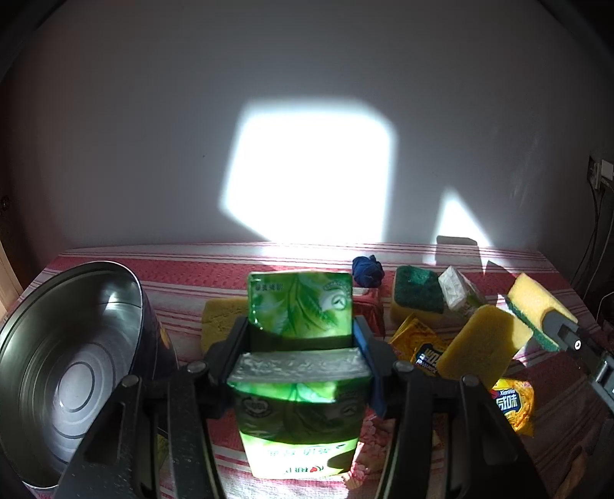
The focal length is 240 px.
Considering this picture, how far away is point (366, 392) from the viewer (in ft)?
0.247

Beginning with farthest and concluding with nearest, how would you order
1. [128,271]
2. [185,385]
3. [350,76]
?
[350,76] → [128,271] → [185,385]

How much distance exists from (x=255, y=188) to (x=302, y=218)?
0.275 ft

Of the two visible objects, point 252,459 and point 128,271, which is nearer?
point 252,459

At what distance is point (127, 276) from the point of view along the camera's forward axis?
0.194 meters

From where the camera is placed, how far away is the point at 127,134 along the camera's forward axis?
26.3cm

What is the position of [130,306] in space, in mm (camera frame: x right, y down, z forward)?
(-199, 51, 218)

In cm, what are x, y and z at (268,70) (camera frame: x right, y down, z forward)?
(-4.1, -24.9, 22.7)

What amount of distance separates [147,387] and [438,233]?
1.383 ft

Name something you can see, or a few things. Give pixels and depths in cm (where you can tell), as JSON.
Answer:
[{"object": "blue cloth ball", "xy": [367, 271], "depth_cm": 25.3}, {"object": "green-topped sponge", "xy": [418, 296], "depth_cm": 21.1}, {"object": "steel bowl", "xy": [65, 346]}, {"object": "green tissue pack", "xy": [299, 307], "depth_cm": 11.1}, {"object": "small tissue pack", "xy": [459, 288], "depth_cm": 18.8}, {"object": "red striped cloth", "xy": [192, 276], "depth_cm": 28.9}]

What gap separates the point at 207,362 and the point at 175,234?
0.356 meters

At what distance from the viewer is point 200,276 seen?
0.954 feet

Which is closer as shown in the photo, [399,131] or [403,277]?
[403,277]

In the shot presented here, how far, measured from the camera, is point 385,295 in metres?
0.254

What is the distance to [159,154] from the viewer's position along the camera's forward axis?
0.952 ft

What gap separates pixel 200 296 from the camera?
0.847ft

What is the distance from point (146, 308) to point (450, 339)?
0.908 feet

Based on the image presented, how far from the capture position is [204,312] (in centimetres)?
20.5
